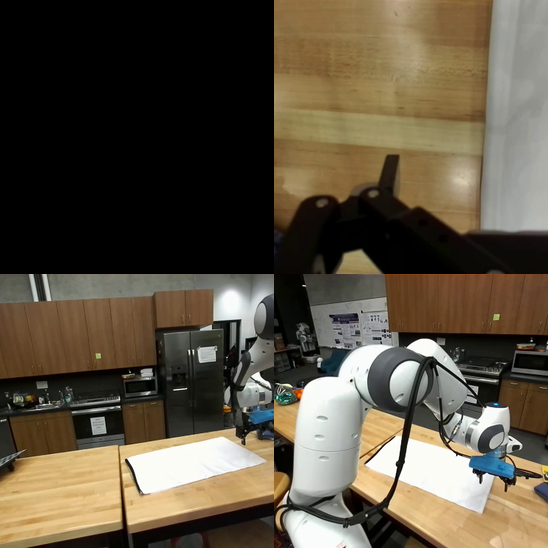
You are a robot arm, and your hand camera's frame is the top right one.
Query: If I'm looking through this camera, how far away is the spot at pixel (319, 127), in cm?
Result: 22.6 cm
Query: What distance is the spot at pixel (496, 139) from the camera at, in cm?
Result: 20.5 cm
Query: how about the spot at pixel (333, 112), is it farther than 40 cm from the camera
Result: no
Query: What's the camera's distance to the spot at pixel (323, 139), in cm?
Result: 23.0 cm
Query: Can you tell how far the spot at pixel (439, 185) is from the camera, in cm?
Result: 22.8 cm
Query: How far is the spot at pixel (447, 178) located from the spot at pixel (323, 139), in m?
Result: 0.105 m
